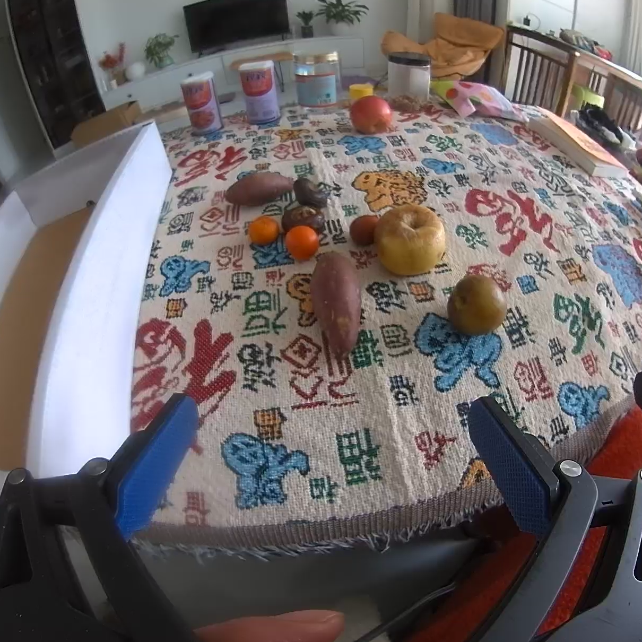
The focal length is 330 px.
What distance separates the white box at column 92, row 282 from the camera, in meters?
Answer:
Roughly 0.207 m from the viewpoint.
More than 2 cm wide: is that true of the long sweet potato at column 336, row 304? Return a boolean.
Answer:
True
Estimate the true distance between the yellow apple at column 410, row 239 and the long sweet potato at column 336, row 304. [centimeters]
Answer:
Approximately 8.2 cm.
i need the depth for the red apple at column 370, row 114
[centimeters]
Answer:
The depth is 44.9 cm.
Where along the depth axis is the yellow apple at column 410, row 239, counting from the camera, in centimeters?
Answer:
Roughly 25.8 cm.
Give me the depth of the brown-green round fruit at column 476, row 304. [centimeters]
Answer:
That's 22.8 cm.
